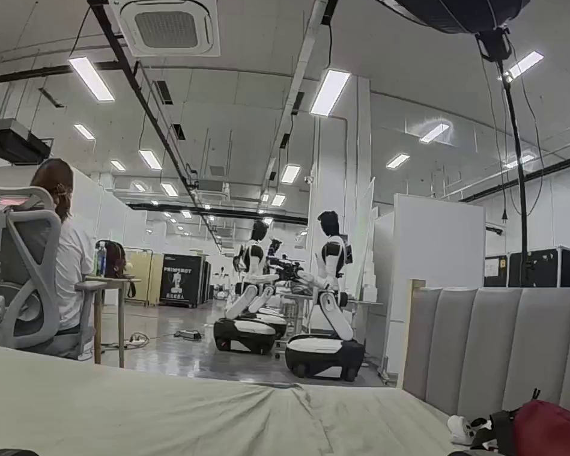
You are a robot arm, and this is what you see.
the spot at pixel (319,121) range from camera (m) = 6.7
real distance the spot at pixel (319,183) to the spot at pixel (319,121) (m) = 1.3
line length the spot at pixel (146,35) to the spot at pixel (63,9) (m) = 2.9
camera depth of the spot at pixel (63,9) (m) = 4.2
camera depth of the spot at pixel (353,202) (m) = 6.4
Euclidean the spot at pixel (320,376)–the spot at pixel (353,202) (m) = 4.1
measured depth of the spot at pixel (518,437) (m) = 0.4
the spot at pixel (320,376) distance from lens (m) = 2.9
